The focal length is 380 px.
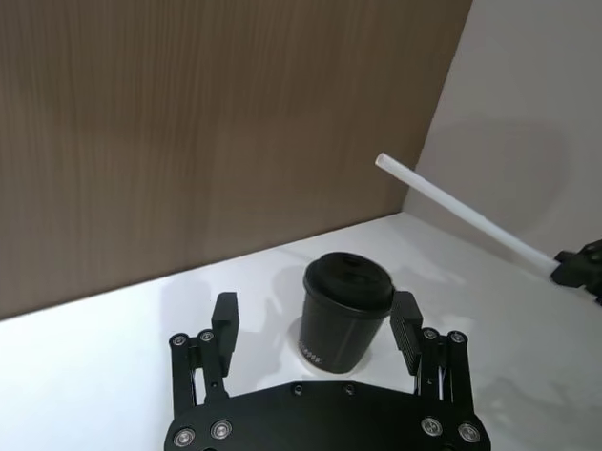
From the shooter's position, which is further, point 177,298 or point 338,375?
point 177,298

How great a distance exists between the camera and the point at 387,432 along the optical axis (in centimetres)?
11.4

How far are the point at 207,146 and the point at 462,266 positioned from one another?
45.6cm

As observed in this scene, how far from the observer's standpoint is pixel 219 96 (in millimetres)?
401

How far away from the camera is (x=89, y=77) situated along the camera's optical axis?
0.307 m

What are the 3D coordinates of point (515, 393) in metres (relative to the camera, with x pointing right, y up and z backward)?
(0.219, -0.171, -0.377)

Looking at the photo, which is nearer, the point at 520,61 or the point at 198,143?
the point at 198,143

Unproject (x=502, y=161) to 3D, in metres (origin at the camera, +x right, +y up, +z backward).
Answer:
(0.397, 0.126, -0.736)

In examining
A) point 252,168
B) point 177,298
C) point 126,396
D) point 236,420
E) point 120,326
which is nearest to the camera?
point 236,420

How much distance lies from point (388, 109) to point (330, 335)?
438 mm

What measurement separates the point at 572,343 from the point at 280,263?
1.311 ft

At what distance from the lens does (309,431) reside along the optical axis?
4.61 inches

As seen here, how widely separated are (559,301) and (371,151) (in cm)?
38.3

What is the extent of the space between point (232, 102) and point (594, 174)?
621mm

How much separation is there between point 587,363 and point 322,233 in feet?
1.321

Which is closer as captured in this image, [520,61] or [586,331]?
[586,331]

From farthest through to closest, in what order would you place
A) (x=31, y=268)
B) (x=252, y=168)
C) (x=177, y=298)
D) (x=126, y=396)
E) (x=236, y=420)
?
(x=252, y=168) > (x=177, y=298) > (x=31, y=268) > (x=126, y=396) > (x=236, y=420)

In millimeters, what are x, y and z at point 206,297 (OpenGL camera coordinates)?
(-111, -84, -441)

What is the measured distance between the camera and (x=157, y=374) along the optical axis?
0.333 m

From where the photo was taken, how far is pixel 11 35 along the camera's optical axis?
26.4 cm

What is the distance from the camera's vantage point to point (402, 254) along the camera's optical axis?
0.629 meters

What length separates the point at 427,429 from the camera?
4.47 inches

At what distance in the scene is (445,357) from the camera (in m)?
0.149
